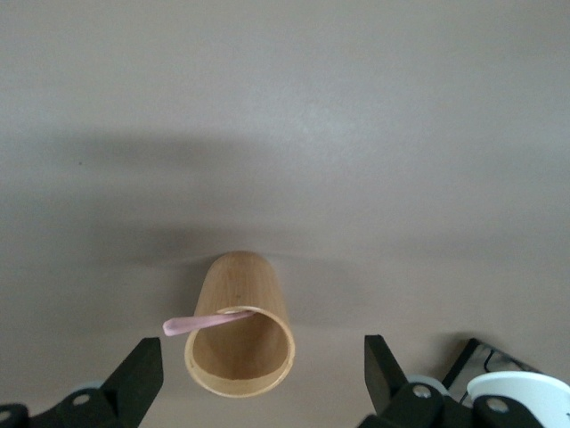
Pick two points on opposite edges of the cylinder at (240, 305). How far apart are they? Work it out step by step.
Actual size ~ 13.6 cm
Edge pixels: (240, 251), (240, 397)
Size in pixels = 397 - 251 = 146 px
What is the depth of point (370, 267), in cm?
38.8
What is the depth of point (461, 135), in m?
0.366
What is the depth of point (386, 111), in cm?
35.1
